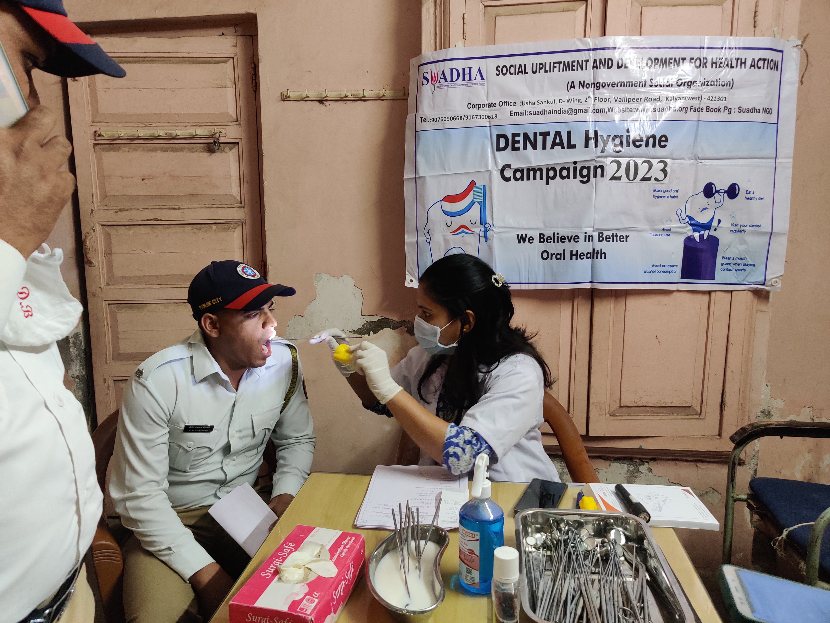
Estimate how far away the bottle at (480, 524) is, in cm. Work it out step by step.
Edge pixels: (481, 453), (480, 594)
Actual size ~ 22.3 cm
Size in pixels = sqrt((481 - 480)**2 + (594 - 453)**2) = 141 px
Focal length ~ 650 px
Distance = focal length * actual size / size in pixels = 650 * 22.3 / 141 = 102.8 cm
